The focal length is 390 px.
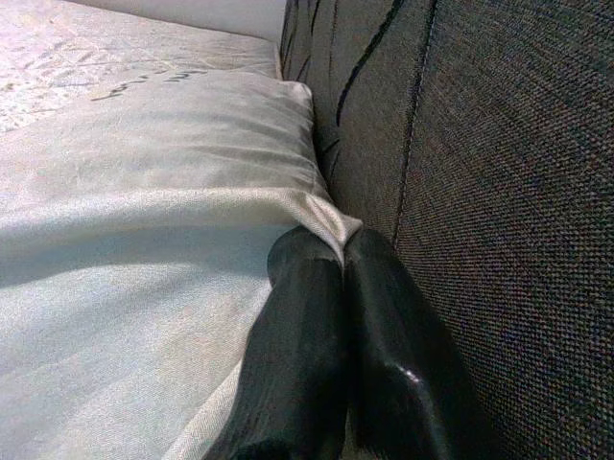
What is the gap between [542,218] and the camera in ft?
0.296

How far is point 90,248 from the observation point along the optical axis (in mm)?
110

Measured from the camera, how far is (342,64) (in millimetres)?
287

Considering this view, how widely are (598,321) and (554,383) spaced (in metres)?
0.017

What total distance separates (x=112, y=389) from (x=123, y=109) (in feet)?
0.678

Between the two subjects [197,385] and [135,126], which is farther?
[135,126]

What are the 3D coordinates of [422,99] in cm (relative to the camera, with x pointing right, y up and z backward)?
(4.6, 5.0, -15.4)

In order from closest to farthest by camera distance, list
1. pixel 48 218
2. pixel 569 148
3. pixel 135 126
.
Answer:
pixel 569 148 → pixel 48 218 → pixel 135 126

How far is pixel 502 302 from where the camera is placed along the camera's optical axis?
100mm

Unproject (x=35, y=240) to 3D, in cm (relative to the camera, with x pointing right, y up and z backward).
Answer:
(-7.4, -0.4, -10.8)

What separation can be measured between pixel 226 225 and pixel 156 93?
0.752ft

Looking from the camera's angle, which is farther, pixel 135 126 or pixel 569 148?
pixel 135 126

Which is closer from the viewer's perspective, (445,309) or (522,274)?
(522,274)

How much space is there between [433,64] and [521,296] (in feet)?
0.315

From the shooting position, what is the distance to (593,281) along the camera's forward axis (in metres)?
0.077

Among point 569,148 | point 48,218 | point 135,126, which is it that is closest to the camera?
point 569,148

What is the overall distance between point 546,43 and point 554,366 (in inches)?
2.98

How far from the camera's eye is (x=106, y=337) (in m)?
0.104

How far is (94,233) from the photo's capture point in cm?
10.8

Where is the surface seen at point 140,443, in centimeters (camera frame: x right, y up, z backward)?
(-3.9, -5.1, -9.2)

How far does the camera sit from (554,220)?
87 millimetres

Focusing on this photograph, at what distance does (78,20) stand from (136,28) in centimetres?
12.8

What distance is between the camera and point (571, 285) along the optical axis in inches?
3.22
